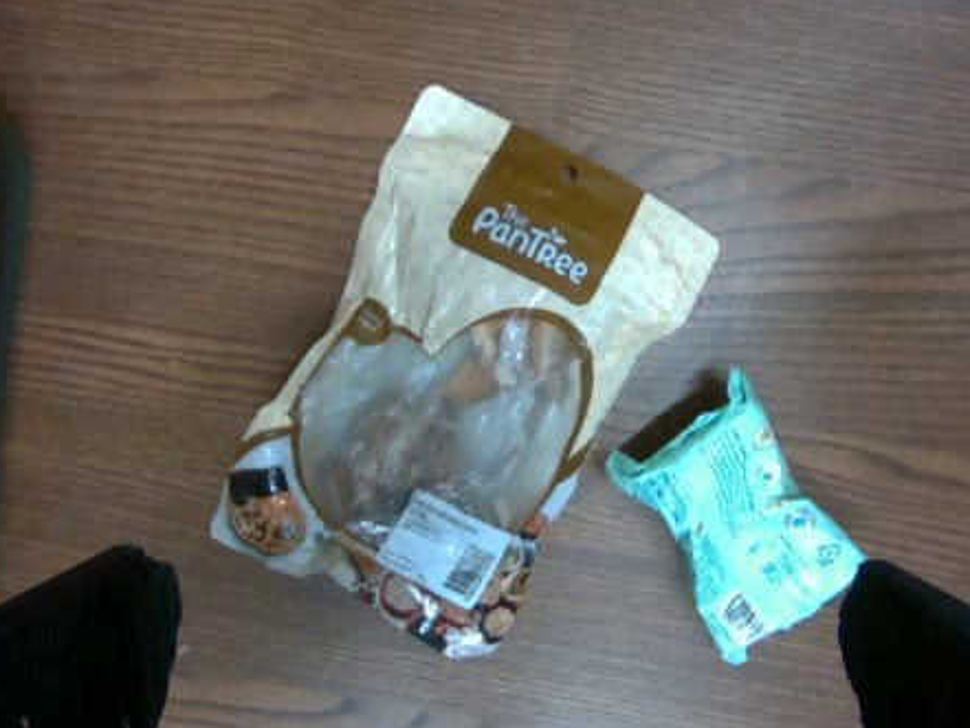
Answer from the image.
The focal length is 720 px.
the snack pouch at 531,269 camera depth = 31 centimetres
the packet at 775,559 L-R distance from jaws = right: 12 centimetres
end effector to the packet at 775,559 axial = 17 centimetres
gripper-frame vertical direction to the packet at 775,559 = down
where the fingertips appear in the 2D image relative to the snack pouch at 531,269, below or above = below
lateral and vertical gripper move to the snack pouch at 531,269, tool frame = right: 1 centimetre, down: 4 centimetres
